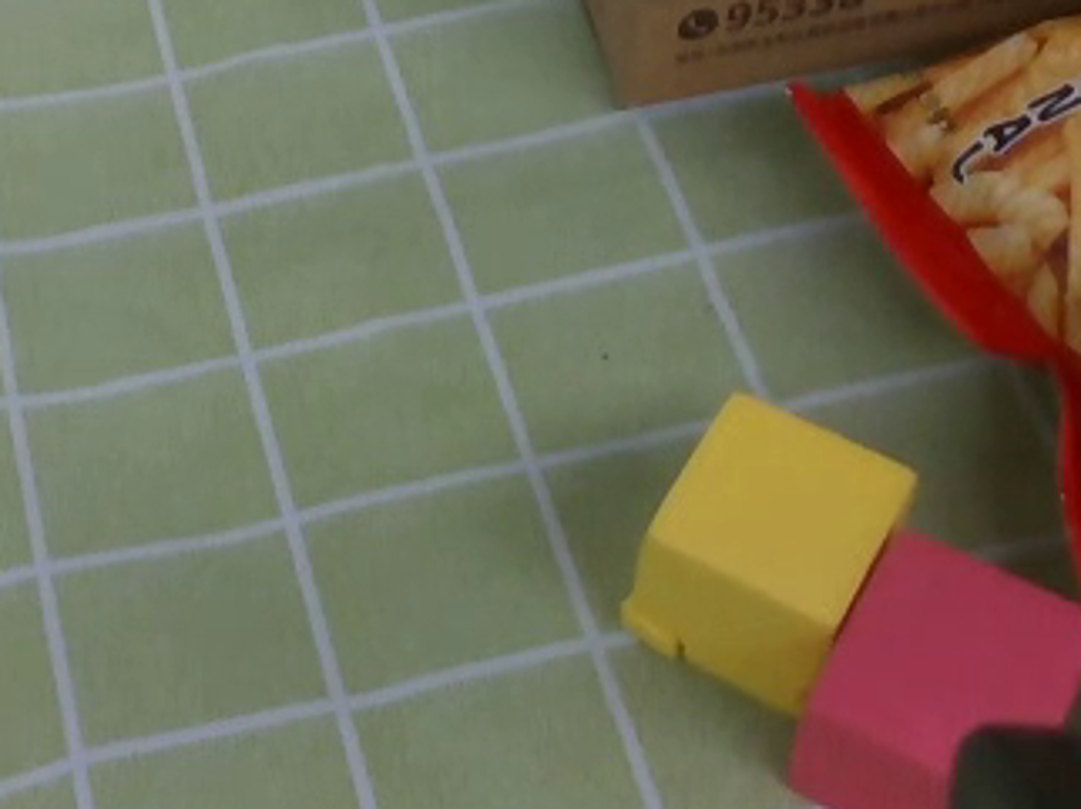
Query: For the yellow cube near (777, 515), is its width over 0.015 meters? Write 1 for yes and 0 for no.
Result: 1
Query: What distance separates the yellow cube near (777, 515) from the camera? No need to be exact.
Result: 0.34 meters
